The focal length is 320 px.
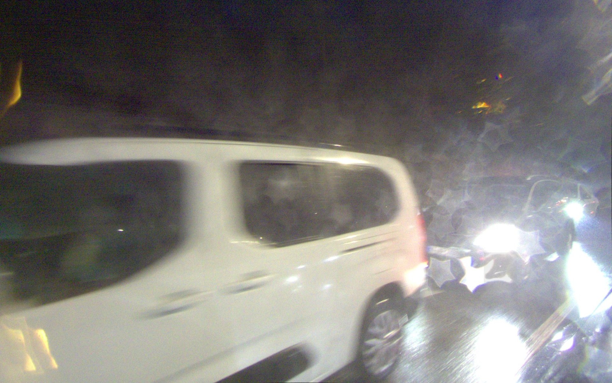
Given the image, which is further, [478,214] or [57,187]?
[478,214]

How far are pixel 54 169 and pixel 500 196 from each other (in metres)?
8.37

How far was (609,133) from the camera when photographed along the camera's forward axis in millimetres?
38389

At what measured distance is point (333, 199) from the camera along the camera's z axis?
2.22 metres

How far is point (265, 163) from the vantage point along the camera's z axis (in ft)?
6.26

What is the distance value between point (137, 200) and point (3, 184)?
1.60 feet

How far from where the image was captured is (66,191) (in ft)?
4.18

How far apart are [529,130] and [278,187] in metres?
30.6

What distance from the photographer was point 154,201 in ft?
5.26

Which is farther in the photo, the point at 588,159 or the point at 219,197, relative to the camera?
the point at 588,159

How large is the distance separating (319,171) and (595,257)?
24.6 ft

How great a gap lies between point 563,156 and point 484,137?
14497 mm

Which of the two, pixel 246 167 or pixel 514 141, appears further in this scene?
pixel 514 141

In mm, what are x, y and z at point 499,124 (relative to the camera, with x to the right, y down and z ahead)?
(15623, -4808, 24976)

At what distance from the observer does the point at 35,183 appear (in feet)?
3.88

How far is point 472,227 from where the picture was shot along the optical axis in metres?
4.90

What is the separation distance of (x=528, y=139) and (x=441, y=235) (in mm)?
28420

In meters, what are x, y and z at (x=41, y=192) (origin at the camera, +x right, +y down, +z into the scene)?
(-0.97, 0.02, 1.18)

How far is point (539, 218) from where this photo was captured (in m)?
5.11

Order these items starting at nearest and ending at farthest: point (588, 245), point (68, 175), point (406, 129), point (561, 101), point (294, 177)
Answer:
point (68, 175) → point (294, 177) → point (588, 245) → point (406, 129) → point (561, 101)

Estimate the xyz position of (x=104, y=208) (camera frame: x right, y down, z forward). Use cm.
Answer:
(-82, 8, 132)

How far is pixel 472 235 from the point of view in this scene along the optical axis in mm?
4920

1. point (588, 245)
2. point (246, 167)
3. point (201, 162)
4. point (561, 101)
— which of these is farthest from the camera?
point (561, 101)
